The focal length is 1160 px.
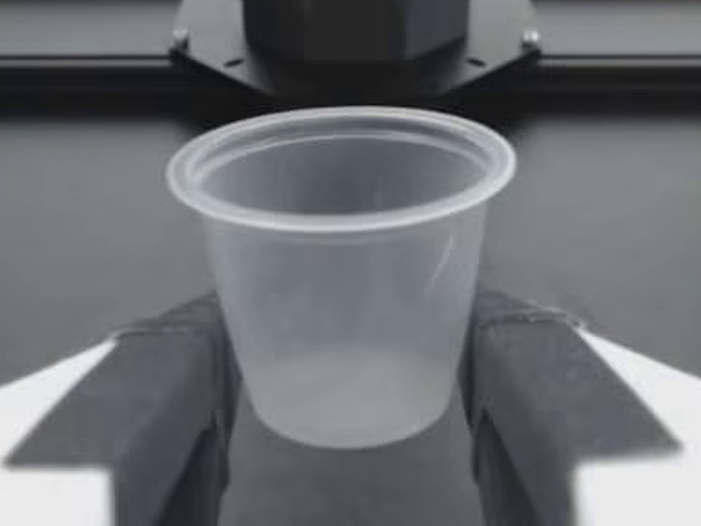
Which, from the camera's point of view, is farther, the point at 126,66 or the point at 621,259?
the point at 126,66

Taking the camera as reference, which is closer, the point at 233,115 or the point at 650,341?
the point at 650,341

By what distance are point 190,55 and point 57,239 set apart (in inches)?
6.06

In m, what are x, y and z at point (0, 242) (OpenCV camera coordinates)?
(-0.152, -0.009, 0.510)

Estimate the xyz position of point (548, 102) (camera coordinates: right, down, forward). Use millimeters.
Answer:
(104, -84, 609)

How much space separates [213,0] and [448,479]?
0.382m

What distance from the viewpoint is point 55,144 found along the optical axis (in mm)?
583

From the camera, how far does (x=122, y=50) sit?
2.209ft

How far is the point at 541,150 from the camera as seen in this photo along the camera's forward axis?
566 mm

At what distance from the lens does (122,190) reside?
544 mm

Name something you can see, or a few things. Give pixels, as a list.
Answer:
- cup [337,266]

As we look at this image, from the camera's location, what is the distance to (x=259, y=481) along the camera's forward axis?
1.270ft

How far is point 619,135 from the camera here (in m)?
0.577

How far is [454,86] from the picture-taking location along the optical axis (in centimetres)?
58.9

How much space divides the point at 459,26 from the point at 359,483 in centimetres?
32.2

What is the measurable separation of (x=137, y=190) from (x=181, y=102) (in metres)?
0.091

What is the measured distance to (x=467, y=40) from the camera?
63.0cm
